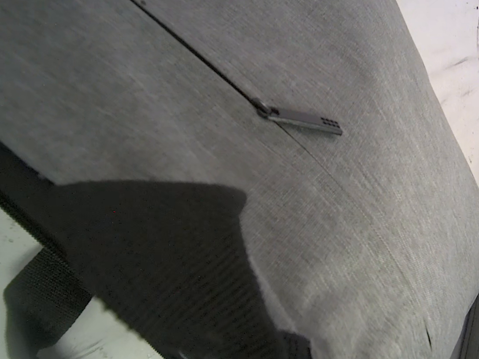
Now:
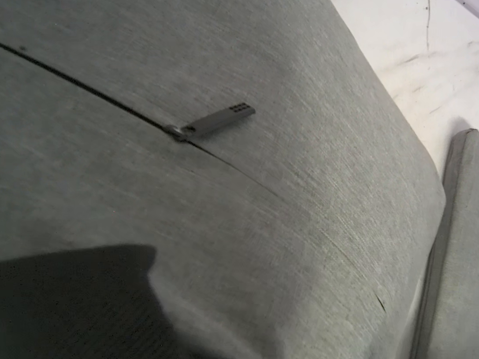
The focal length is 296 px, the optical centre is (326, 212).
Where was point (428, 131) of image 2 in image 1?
[477, 137]
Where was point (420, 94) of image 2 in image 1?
[469, 98]
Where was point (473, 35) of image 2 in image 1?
out of view
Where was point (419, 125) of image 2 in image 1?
[467, 131]
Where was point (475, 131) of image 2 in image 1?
out of view
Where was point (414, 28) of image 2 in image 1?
[464, 29]
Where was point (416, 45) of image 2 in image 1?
[465, 47]
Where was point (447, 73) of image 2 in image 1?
out of view
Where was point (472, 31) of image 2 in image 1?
out of view
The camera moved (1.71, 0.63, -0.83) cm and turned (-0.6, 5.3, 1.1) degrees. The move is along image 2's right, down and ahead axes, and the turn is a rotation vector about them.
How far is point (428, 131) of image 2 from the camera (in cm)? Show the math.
In image 1: (477, 137)
Lens distortion: small
Without the rotation = (477, 137) rotated by (0.6, -5.3, -1.1) degrees = (443, 134)
Disparity in x = 443 − 428 = 15 px
Pixels from centre = 443 − 326 = 117 px
Depth = (focal length × move right − pixels from centre × move ahead) / disparity = (296 × 1.71 − 117 × (-0.83)) / 15 = (506.16 − (-97.11)) / 15 = 603.27 / 15 = 40.2 cm
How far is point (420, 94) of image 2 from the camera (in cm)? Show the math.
In image 1: (469, 98)
Lens distortion: small, but non-square pixels can throw off triangulation
Depth by eye ≈ 39.5 cm
